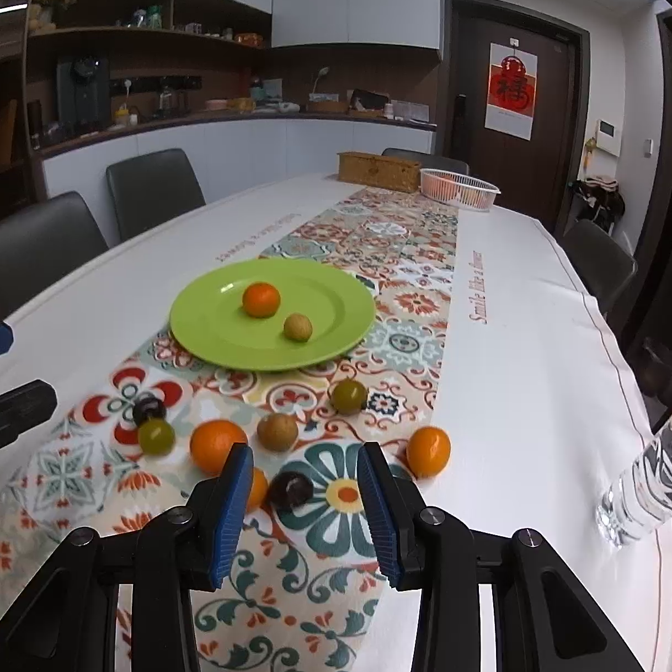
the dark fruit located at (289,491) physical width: 2.8 cm.
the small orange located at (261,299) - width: 4.0 cm.
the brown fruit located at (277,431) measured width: 2.9 cm.
